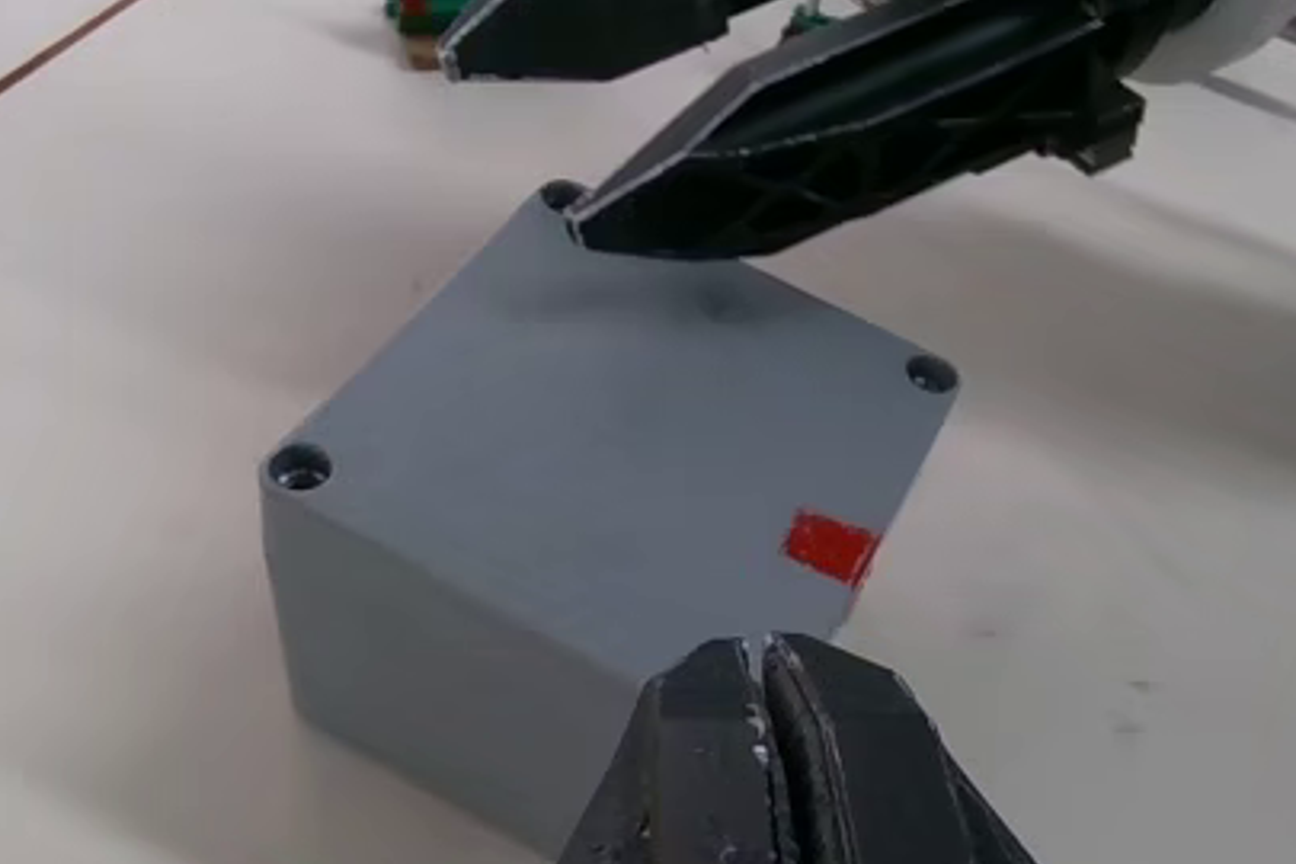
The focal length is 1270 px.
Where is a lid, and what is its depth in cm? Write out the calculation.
Pixel: (641, 424)
Edges: (408, 330), (869, 561)
Span in pixels = √((869 − 408)² + (561 − 330)²) = 516 px
Actual span ≈ 6.7 cm
Depth = focal length × actual span / span in pixels = 1270 × 6.7 / 516 = 16.5 cm
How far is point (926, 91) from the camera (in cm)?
16.3
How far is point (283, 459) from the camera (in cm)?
15.3
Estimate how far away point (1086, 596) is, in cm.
23.3
